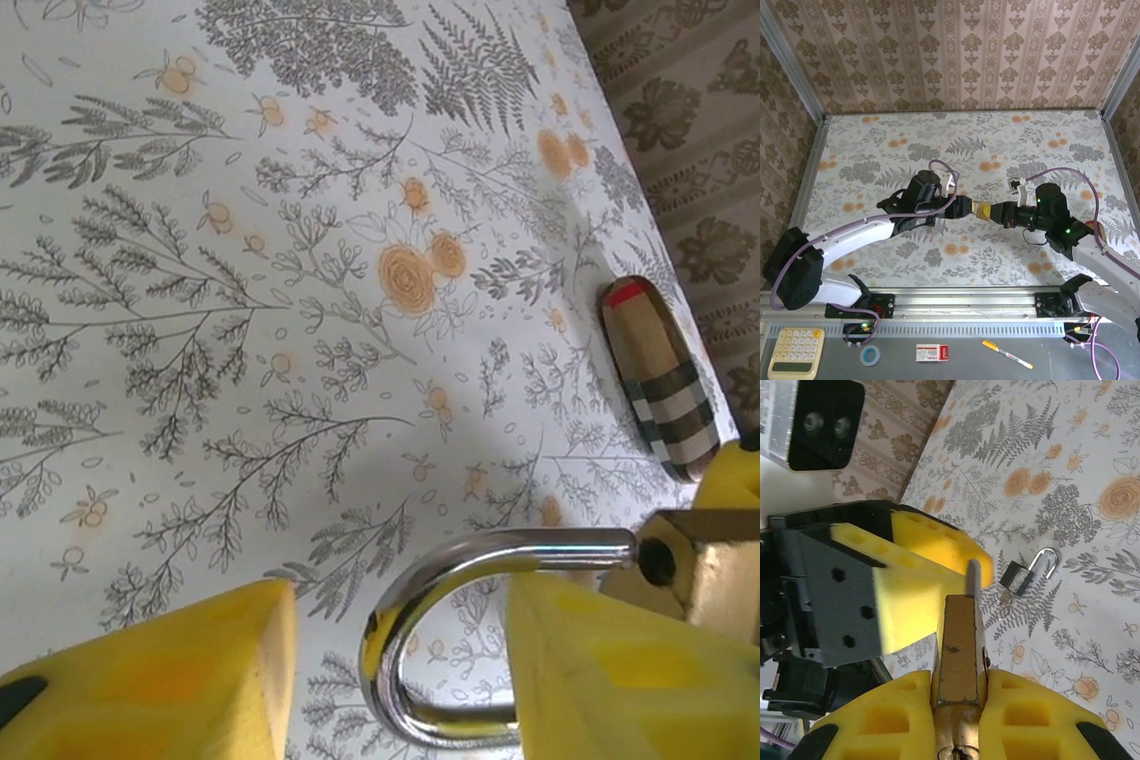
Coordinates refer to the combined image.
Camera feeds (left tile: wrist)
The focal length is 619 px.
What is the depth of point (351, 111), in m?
0.332
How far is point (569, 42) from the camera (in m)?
0.534
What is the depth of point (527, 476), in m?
0.358
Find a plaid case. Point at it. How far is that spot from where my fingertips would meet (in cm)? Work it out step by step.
Where the fingertips would meet: pixel (403, 606), depth ≈ 9.4 cm
Plaid case: pixel (659, 376), depth ≈ 43.6 cm
Ahead = object depth - fingertip depth = 43.6 - 9.4 = 34.2 cm
Right of the fingertips ≈ 18.8 cm
Down from the fingertips ≈ -3.8 cm
Distance = √(ahead² + right² + down²) = √(34.2² + 18.8² + (-3.8)²) = 39.2 cm
